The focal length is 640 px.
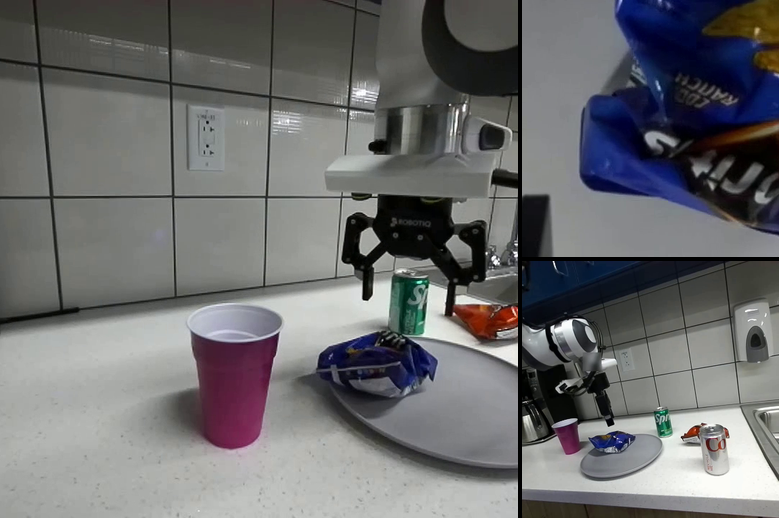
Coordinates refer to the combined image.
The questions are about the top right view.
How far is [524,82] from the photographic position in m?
0.254

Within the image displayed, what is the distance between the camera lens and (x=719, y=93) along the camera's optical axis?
0.666 feet

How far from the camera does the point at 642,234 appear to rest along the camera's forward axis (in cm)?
28.7

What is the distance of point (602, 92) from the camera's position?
10.13 inches

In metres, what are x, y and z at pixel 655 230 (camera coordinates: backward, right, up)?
(-0.286, 0.002, -0.045)

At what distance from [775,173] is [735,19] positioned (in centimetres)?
5.3

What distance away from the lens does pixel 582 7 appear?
0.796 ft

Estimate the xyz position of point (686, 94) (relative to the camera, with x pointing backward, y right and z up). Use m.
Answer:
(-0.202, 0.011, 0.010)

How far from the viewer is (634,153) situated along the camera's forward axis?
209 mm

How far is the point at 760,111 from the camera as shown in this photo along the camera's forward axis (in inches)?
8.32

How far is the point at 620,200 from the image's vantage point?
278 mm

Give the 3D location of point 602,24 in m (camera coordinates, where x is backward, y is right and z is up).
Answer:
(-0.246, -0.019, 0.040)

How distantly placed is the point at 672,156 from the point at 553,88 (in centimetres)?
7.1

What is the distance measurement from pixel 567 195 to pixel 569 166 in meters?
0.014

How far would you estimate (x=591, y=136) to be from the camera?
0.217 metres
